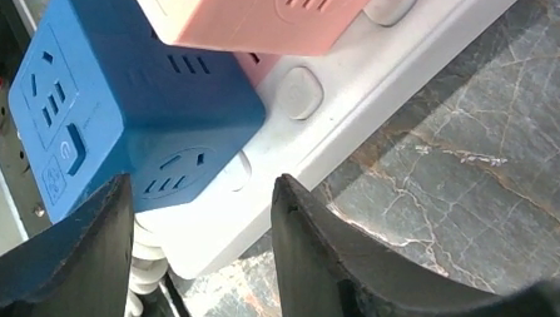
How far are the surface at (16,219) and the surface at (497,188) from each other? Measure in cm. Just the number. 34.1
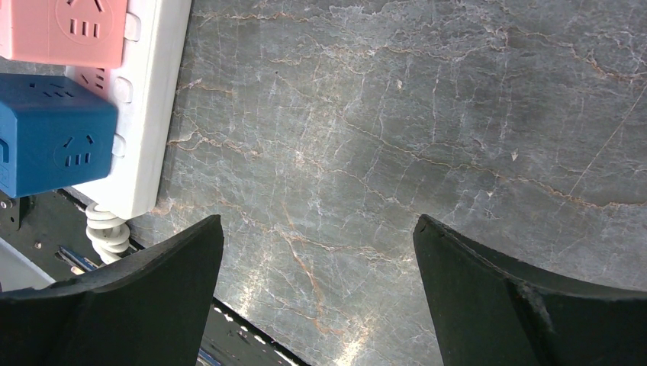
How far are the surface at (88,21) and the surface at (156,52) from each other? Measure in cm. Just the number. 3.7
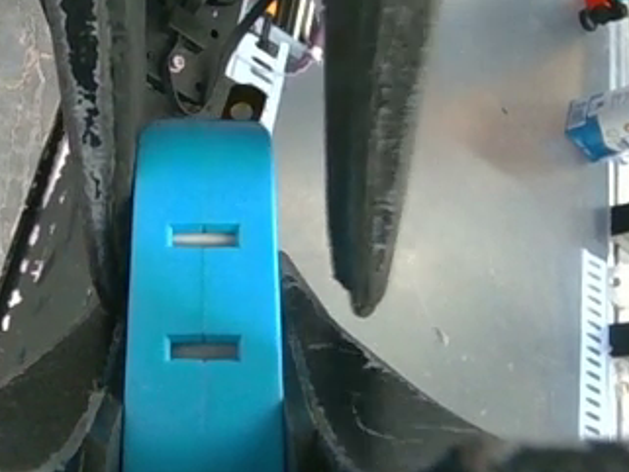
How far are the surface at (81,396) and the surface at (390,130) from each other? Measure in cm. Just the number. 4.5
